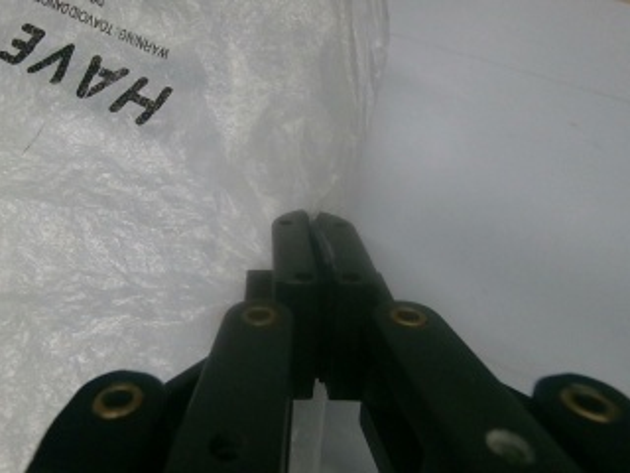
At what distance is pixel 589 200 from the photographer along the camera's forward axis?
0.445ft

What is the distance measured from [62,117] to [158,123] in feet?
0.10

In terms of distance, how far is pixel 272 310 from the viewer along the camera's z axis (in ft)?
0.24

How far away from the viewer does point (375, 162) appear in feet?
0.42

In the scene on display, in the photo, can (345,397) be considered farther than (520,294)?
No

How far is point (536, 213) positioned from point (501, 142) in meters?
0.03

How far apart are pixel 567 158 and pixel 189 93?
0.12 meters

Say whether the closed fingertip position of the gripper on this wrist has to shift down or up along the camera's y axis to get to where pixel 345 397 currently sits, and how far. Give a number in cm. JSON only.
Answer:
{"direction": "down", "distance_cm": 2.4}

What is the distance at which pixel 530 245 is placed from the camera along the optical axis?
5.02 inches

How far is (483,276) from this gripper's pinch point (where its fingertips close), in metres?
0.05

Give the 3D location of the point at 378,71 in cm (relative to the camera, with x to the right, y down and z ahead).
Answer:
(2.0, -5.3, 14.1)

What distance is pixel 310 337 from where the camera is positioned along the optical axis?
3.22 inches

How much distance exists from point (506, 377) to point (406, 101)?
9.0 centimetres

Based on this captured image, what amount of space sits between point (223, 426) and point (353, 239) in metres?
0.06

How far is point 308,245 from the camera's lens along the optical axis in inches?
3.75

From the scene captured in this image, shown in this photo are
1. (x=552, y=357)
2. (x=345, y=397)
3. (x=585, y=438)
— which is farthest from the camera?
(x=552, y=357)

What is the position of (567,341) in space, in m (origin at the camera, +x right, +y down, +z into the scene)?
(0.065, 0.027, 0.116)

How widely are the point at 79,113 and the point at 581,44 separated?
17.7cm

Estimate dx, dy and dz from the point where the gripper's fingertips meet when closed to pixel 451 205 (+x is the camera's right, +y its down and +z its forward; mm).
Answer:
(42, -16, 18)

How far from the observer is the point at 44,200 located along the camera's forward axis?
0.369 ft

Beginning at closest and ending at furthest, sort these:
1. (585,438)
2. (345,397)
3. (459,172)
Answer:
(585,438) < (345,397) < (459,172)

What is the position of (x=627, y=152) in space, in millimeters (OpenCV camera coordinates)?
(98, -27, 144)

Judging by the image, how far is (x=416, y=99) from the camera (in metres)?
0.15

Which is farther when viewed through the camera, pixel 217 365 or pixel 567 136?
pixel 567 136

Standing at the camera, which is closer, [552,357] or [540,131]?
[552,357]

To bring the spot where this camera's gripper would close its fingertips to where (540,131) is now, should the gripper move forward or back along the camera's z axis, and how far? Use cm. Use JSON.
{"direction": "forward", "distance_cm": 3.3}

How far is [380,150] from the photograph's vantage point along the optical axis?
0.431 ft
